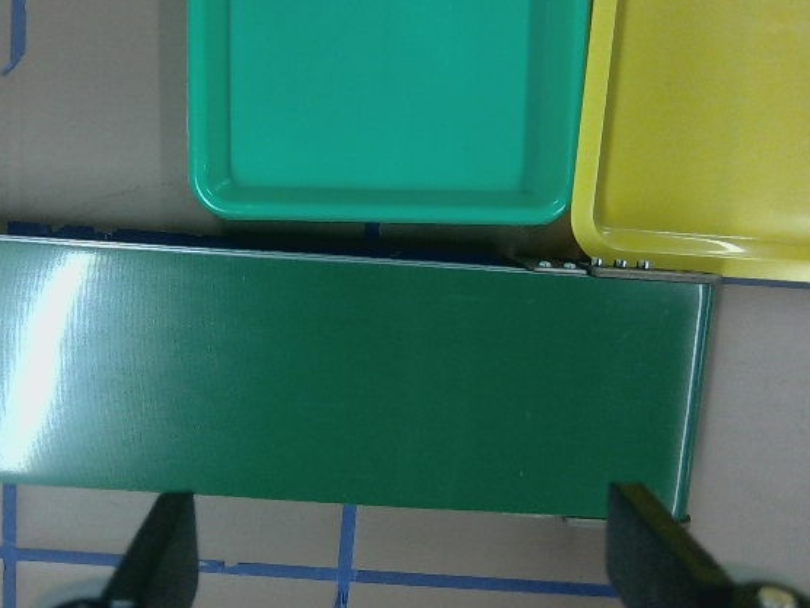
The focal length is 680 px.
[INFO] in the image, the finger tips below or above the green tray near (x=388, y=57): below
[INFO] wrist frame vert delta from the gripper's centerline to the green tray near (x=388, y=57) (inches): up by 6.2
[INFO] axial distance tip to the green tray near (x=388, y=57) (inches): 12.2
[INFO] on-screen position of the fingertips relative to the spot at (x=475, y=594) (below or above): above
